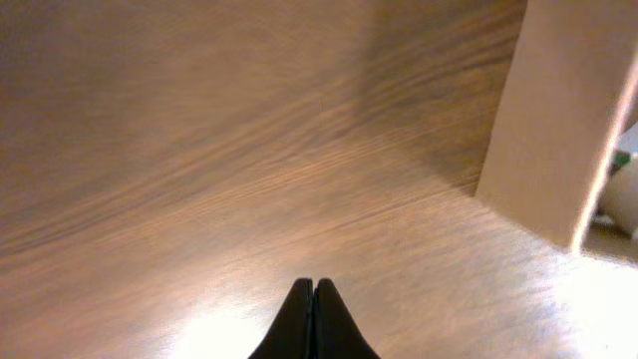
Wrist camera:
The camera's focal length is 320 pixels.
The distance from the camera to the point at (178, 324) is 27 cm.
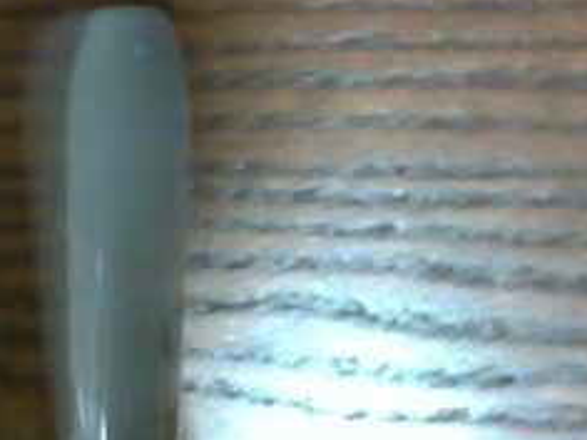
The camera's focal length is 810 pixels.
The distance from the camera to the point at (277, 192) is 8 cm.
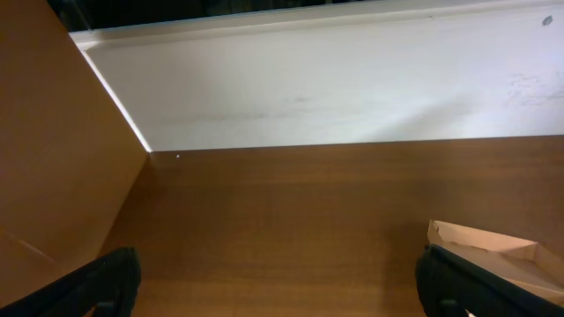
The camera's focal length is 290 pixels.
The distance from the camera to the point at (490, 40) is 64 cm.
